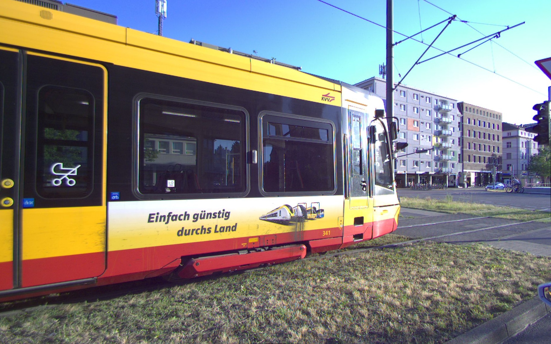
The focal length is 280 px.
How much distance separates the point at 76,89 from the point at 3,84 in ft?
1.97

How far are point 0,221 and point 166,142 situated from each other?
68.2 inches

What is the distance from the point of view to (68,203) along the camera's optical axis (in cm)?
302

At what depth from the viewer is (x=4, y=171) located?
2813 mm

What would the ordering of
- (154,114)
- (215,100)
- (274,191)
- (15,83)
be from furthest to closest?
(154,114)
(274,191)
(215,100)
(15,83)

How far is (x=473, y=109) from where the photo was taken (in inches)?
2948

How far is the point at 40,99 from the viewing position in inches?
184

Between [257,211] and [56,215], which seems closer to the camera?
[56,215]

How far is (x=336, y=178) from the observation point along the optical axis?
5.08 meters

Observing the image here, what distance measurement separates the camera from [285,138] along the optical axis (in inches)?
183

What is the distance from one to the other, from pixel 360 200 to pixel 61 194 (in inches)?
183

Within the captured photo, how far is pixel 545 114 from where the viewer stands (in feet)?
24.8

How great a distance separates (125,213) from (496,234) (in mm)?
8470

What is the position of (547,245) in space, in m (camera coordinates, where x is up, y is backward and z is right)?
(-1.52, -6.25, 5.97)

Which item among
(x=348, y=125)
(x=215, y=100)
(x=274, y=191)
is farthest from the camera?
(x=348, y=125)

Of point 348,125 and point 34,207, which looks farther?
point 348,125

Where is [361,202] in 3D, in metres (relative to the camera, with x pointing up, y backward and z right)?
(-0.54, -5.47, 1.62)

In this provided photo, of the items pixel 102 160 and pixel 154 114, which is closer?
pixel 102 160

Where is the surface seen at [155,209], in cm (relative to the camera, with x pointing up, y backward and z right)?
(-42, -348, -150)

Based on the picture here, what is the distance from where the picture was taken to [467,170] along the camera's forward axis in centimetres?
7245

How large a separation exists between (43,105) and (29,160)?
96.3 inches

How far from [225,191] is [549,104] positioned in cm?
903

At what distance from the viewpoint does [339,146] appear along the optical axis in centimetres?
506
